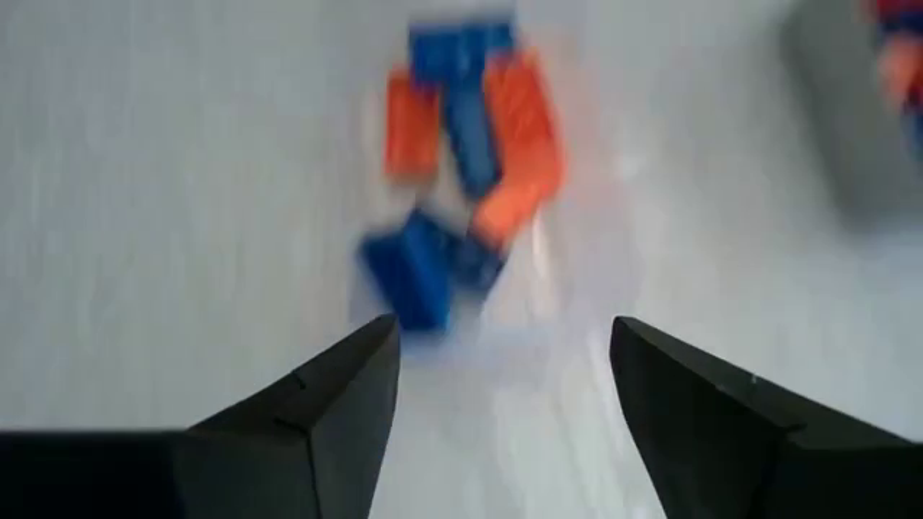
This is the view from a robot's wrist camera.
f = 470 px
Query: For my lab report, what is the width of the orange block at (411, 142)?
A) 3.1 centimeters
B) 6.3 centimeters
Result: A
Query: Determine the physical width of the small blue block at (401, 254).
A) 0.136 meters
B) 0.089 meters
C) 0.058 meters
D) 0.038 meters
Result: D
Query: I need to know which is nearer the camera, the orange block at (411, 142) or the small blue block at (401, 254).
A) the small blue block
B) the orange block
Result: A
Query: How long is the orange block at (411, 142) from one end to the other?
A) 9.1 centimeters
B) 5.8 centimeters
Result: B
